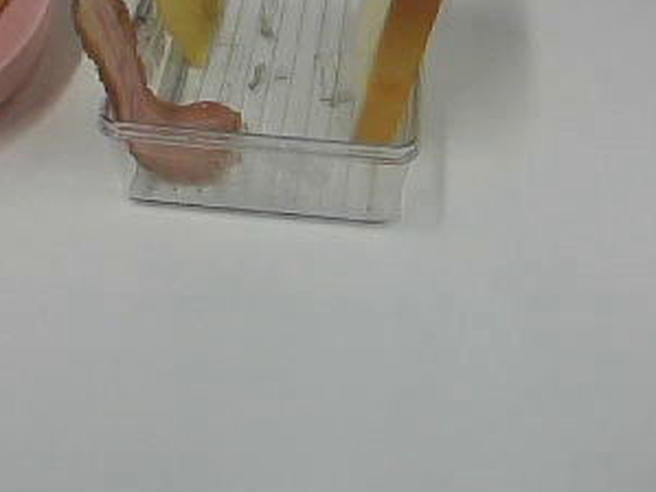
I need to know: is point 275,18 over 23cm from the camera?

yes

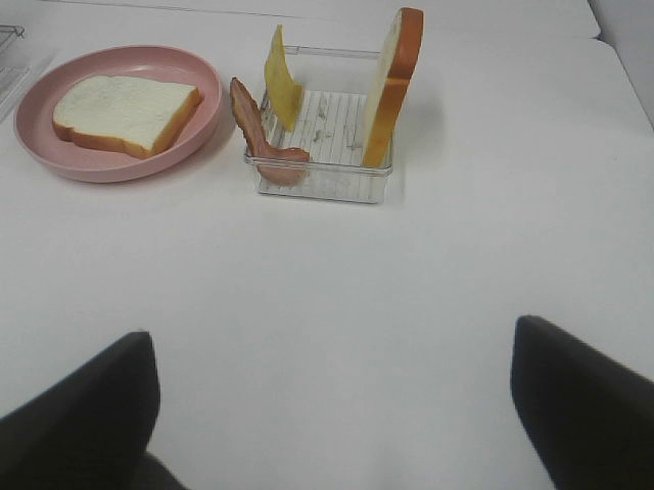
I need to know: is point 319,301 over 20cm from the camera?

yes

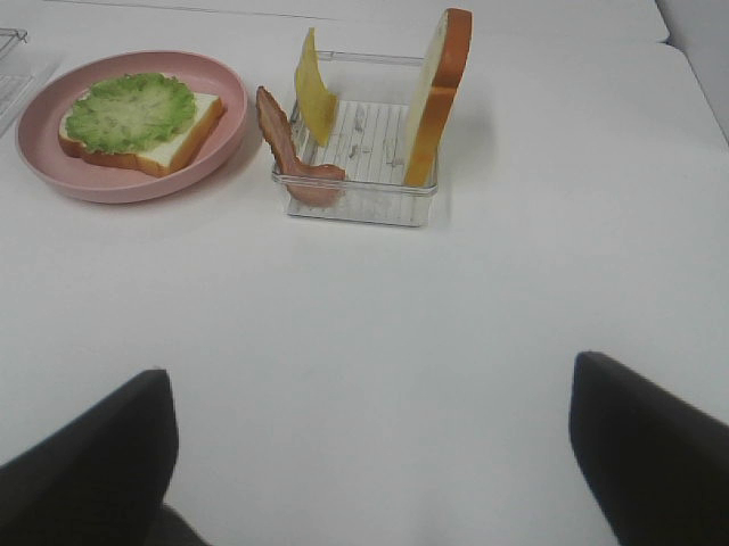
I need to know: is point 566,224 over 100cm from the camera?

no

